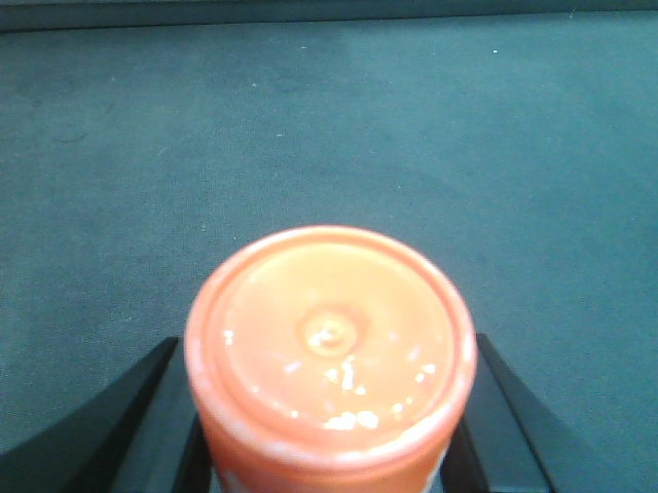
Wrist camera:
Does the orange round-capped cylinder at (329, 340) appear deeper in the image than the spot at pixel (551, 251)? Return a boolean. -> false
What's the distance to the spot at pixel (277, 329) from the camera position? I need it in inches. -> 3.3
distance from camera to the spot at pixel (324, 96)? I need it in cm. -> 72.9
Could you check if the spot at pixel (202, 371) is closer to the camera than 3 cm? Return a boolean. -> false
